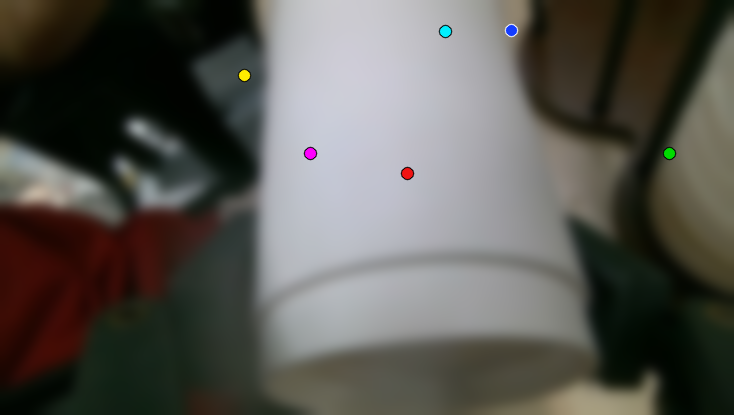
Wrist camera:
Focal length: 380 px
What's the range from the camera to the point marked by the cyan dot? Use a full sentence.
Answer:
From where the picture was taken, the point marked by the cyan dot is about 7 centimeters away.
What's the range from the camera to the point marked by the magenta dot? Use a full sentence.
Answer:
In this image, the depth of the point marked by the magenta dot is roughly 6 centimeters.
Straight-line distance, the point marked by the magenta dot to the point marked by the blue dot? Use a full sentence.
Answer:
From the point marked by the magenta dot to the point marked by the blue dot it is 22 centimeters.
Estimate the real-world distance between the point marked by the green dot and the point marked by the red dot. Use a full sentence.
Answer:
The direct distance between the point marked by the green dot and the point marked by the red dot works out to 13 centimeters.
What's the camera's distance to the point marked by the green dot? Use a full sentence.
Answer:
The depth of the point marked by the green dot is 13 centimeters.
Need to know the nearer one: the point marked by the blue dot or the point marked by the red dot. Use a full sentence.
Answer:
Looking at the point marked by the blue dot and the point marked by the red dot, what sits nearer the lens is the point marked by the red dot.
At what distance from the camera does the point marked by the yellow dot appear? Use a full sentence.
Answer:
The depth of the point marked by the yellow dot is 152 centimeters.
